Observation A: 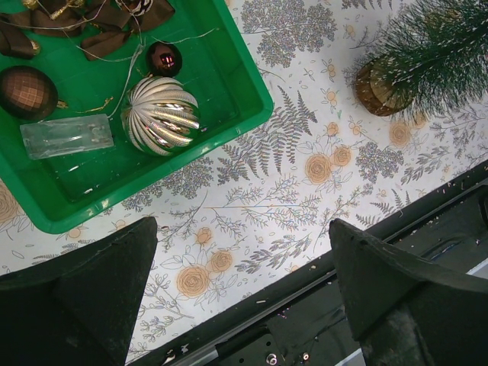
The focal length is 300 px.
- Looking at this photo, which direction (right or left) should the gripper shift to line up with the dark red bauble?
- Left.
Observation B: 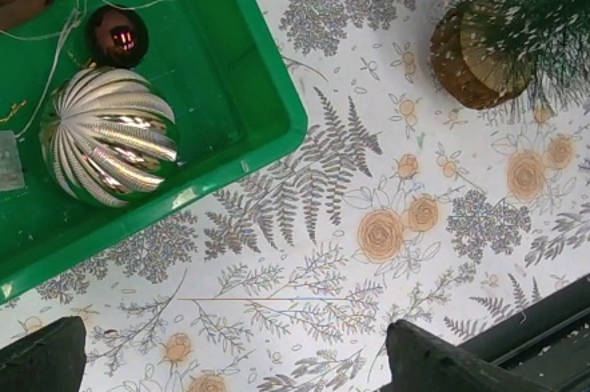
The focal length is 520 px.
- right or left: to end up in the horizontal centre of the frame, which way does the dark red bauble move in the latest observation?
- Right.
